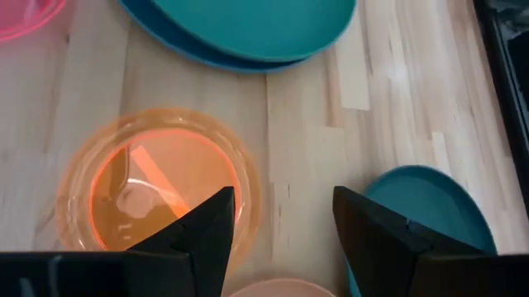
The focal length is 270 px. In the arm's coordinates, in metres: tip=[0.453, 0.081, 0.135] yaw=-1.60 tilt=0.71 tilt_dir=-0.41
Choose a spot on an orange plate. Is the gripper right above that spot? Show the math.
Orange plate: pixel (157, 186)
Where the gripper would land: (226, 213)
Error right in the picture ≈ -0.061 m
Error up in the picture ≈ 0.021 m
Picture right, in the arm's axes = (cos(yaw), sin(yaw)) = (cos(-1.60), sin(-1.60)) = (-0.029, -1.000)
Picture up, in the arm's axes = (-sin(yaw), cos(yaw)) = (1.000, -0.029)
Move = error right · picture right + error up · picture up = -0.061 · (-0.029, -1.000) + 0.021 · (1.000, -0.029) = (0.023, 0.060) m
Target = tip + move = (0.453, 0.081) + (0.023, 0.060) = (0.476, 0.141) m
Distance to move = √(0.023² + 0.060²) = 0.064 m
Lined up (within 0.02 m)? 0.064 ≥ 0.02, so no
